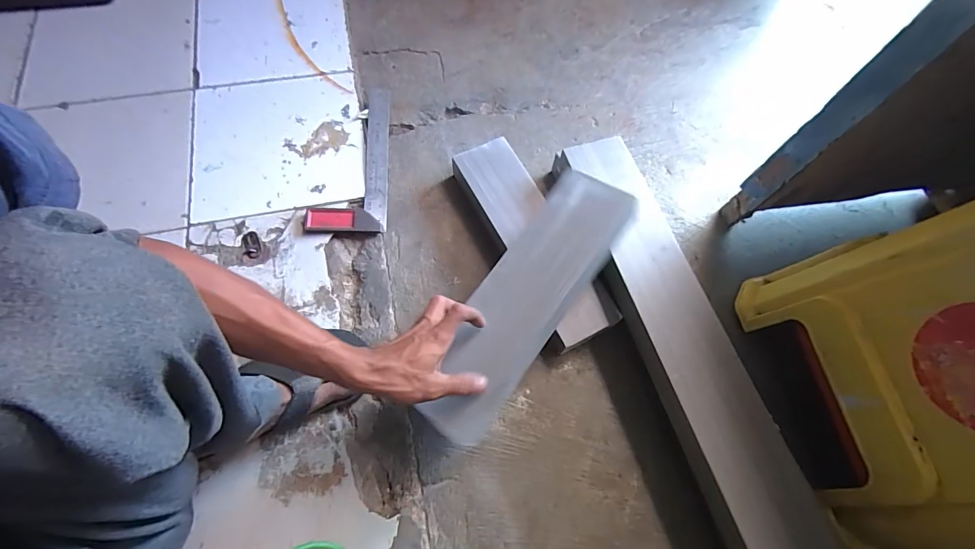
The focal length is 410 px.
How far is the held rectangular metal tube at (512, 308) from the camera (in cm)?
52.4
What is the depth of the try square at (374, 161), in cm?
73.6
